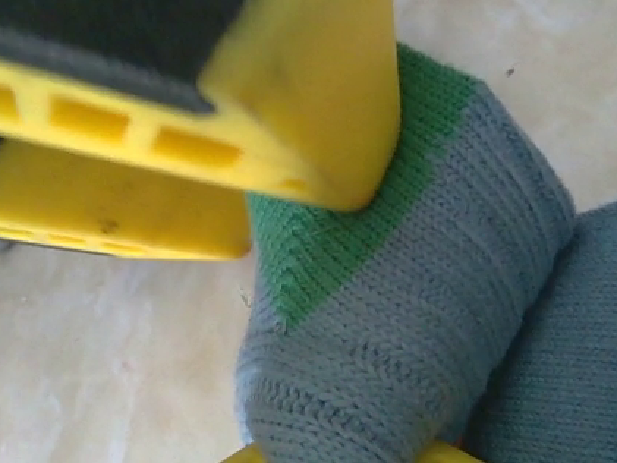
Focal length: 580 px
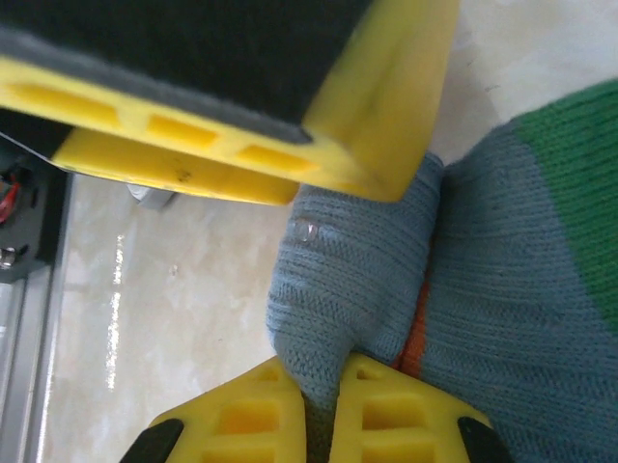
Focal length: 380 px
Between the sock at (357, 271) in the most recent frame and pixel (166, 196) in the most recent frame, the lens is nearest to the sock at (357, 271) in the most recent frame.
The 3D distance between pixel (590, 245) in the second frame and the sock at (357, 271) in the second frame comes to 5.1 cm.
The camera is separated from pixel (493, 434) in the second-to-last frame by 9.5 cm.
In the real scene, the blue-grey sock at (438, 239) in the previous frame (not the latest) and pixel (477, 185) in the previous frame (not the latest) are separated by 1.0 cm, point to point.
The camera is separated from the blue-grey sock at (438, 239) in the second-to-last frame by 8.1 cm.
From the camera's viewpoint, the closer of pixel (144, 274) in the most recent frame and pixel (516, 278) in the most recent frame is pixel (516, 278) in the most recent frame.
